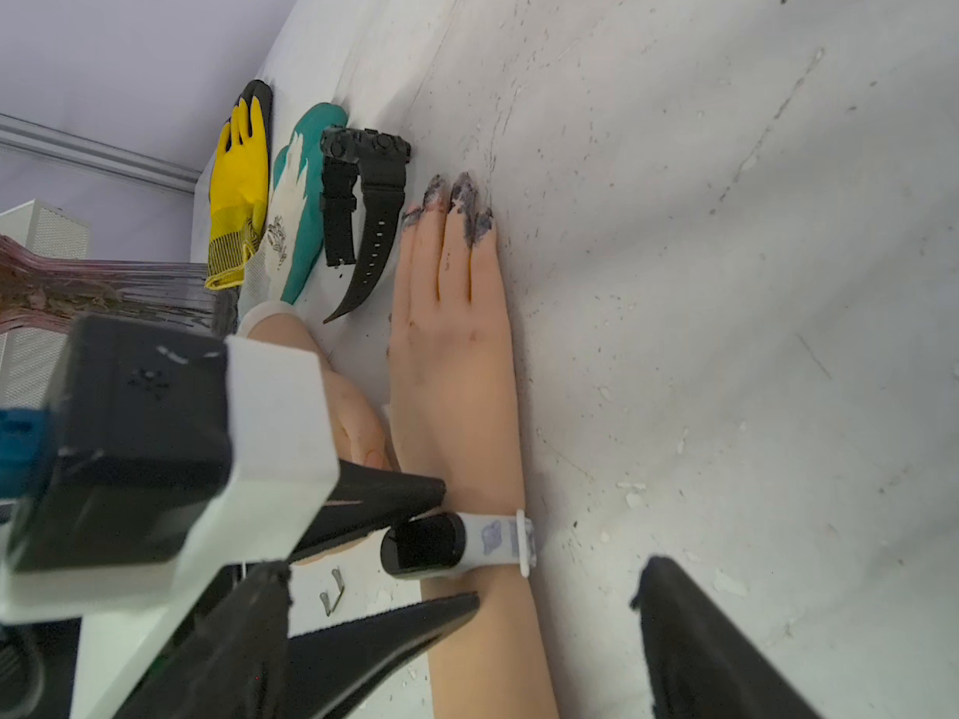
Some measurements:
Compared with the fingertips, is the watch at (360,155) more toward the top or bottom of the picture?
The watch at (360,155) is closer to the top edge than the fingertips.
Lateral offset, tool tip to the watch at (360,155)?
6.2 centimetres to the left.
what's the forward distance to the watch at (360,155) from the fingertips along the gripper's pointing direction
Around 25.6 centimetres forward.
